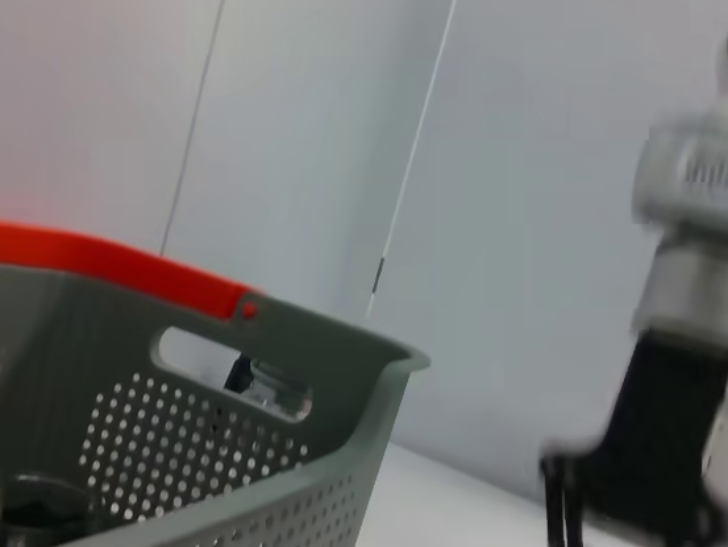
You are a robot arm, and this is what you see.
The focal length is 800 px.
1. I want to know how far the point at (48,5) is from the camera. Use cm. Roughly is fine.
around 45 centimeters
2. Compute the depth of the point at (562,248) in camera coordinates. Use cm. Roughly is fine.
around 88 centimeters
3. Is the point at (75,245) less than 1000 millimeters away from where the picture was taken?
yes
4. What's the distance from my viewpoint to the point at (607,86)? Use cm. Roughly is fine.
around 87 centimeters
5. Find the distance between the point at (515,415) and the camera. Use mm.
around 898 millimeters
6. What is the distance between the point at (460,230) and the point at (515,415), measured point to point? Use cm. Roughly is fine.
around 22 centimeters
